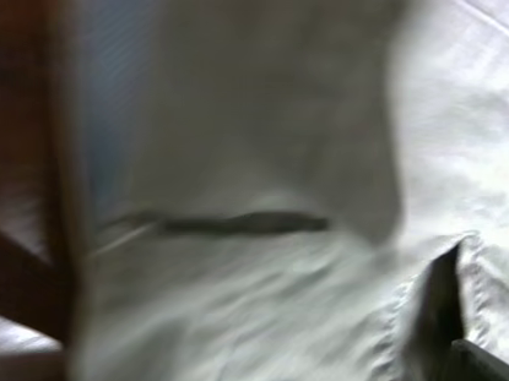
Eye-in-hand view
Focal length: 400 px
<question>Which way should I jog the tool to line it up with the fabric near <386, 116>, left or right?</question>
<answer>right</answer>
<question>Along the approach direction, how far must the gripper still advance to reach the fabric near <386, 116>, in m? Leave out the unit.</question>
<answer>0.045</answer>
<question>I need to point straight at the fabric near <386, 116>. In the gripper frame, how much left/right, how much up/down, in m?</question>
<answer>0.027 to the right, 0.049 up</answer>
